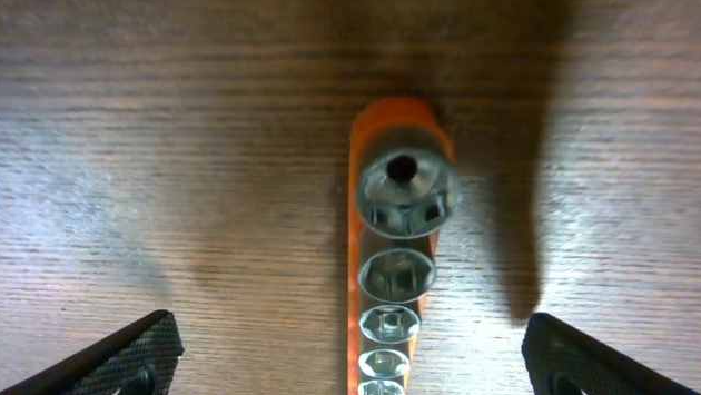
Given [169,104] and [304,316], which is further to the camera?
[304,316]

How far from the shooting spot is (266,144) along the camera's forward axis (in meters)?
0.075

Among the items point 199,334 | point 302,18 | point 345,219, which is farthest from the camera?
point 199,334

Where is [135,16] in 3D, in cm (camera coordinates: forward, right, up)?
(6.3, -3.8, 3.2)

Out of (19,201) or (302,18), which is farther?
(19,201)

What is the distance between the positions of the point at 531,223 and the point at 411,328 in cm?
3.7

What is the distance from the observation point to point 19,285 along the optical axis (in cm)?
10.4

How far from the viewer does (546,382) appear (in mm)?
84

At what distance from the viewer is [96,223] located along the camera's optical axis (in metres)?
0.089

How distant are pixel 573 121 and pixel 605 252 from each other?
1.45 inches

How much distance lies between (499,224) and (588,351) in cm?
3.0

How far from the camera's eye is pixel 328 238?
8.8 cm

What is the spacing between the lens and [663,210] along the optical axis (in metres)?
0.079

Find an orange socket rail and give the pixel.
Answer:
[353,220]

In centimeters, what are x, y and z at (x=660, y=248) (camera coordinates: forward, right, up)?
(8.4, 7.2, -1.2)

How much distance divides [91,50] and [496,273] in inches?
3.95

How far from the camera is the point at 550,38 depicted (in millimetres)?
61

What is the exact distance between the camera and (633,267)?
0.088 meters
